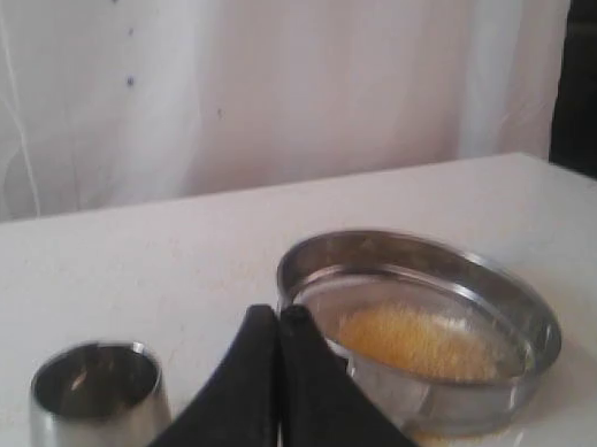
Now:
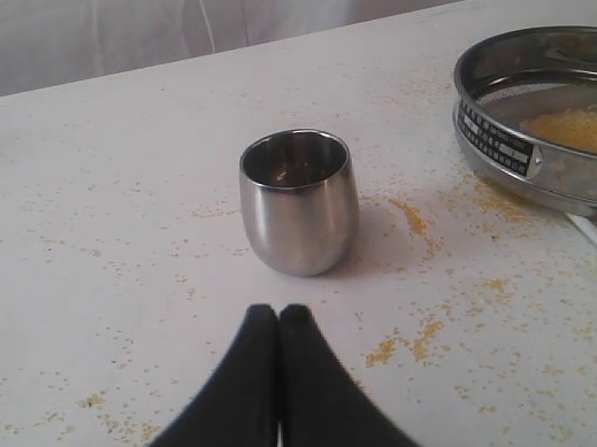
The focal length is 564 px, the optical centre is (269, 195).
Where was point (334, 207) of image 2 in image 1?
[140, 438]
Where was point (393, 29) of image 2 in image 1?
[227, 207]
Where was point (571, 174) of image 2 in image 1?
[383, 387]
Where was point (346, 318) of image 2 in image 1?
out of view
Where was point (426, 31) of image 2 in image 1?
[257, 212]
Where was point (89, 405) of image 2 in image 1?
out of view
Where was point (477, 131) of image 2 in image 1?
hidden
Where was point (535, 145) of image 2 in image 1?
[349, 357]
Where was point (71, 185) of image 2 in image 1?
out of view
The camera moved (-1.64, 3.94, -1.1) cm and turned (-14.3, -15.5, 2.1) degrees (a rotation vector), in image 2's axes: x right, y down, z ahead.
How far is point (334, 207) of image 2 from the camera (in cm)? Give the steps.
In image 1: (140, 438)
Lens distortion: small
With the camera's turn undone = (140, 438) rotated by (14.3, 15.5, -2.1) degrees = (305, 282)
Parallax in y = 282 - 207 = 75 px
Pixels from centre = 282 - 195 = 87 px
Depth = (focal length · move down - pixels from centre · move ahead) / parallax = (564 · 3.94 - 87 · (-1.1)) / 75 = (2222.16 - (-95.7)) / 75 = 2317.86 / 75 = 30.9 cm
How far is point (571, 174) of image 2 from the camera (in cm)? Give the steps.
In image 1: (383, 387)
Lens distortion: small
With the camera's turn undone = (383, 387) rotated by (14.3, 15.5, -2.1) degrees = (550, 242)
Parallax in y = 242 - 174 = 68 px
Pixels from centre = 242 - 195 = 47 px
Depth = (focal length · move down - pixels from centre · move ahead) / parallax = (564 · 3.94 - 47 · (-1.1)) / 68 = (2222.16 - (-51.7)) / 68 = 2273.86 / 68 = 33.4 cm
